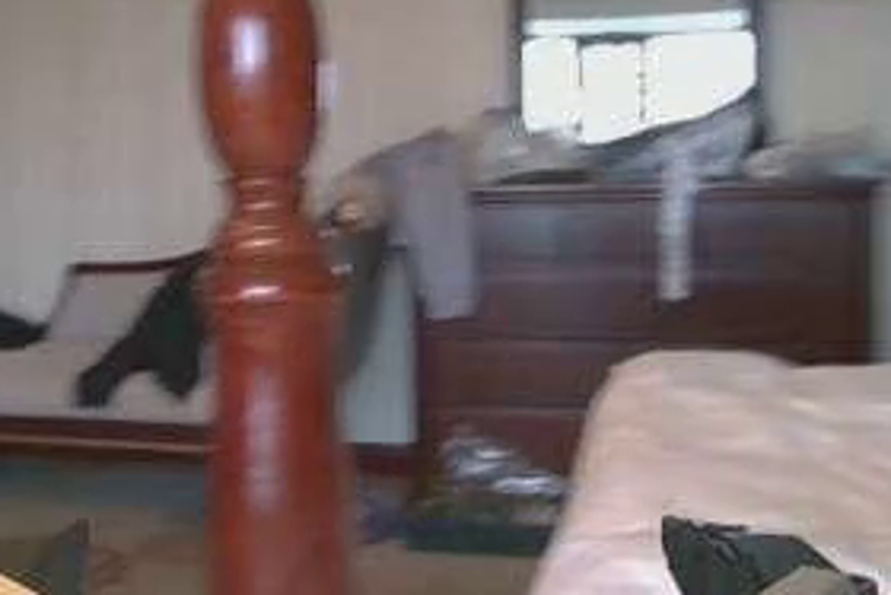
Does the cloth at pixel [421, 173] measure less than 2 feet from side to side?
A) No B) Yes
B

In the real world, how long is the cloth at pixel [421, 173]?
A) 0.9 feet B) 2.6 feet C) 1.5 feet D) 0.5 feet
C

